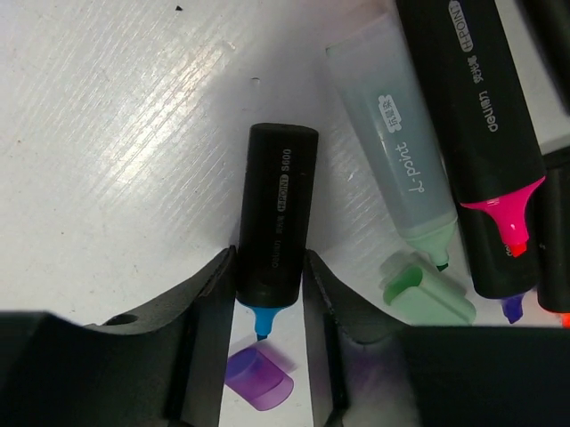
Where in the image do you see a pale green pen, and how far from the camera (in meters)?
[401,169], 0.122 meters

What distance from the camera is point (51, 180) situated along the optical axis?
0.133m

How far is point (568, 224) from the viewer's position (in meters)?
0.136

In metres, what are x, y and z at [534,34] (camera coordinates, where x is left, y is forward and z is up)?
(-0.083, 0.113, 0.060)

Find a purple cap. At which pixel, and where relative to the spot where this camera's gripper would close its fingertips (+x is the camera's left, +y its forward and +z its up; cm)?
[258, 377], offset (0.7, 2.5, -6.4)

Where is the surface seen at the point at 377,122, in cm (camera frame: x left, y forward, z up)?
(-3.1, 11.5, 3.1)

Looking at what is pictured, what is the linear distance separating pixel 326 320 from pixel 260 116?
77 millimetres

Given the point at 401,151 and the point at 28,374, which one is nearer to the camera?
the point at 28,374

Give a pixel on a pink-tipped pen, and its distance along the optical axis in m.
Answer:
(485, 142), 0.106 m

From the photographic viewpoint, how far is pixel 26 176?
132 millimetres

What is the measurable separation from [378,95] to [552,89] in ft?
0.218

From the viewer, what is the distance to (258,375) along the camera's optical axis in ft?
0.571

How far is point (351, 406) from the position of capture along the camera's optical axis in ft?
0.199

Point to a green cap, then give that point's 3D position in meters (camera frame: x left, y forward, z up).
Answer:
[427, 287], at (-0.061, 0.148, -0.031)

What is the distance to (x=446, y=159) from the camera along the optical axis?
4.53 inches

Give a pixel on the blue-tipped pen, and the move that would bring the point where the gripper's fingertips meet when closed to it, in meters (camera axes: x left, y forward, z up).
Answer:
(274,213), offset (-0.003, -0.023, 0.018)

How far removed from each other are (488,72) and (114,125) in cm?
12.3

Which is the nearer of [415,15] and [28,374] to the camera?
[28,374]

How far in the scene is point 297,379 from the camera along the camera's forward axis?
0.636ft

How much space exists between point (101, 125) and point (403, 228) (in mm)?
119

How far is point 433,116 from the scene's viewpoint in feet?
0.366
